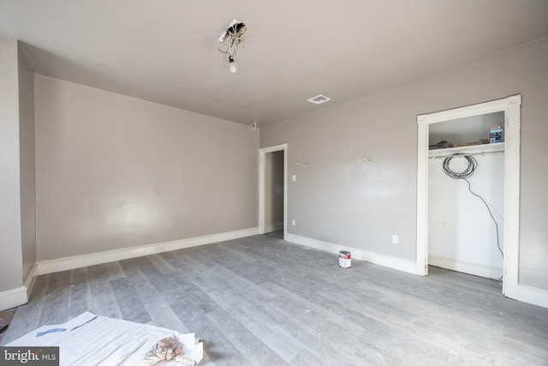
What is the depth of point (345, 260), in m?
3.186
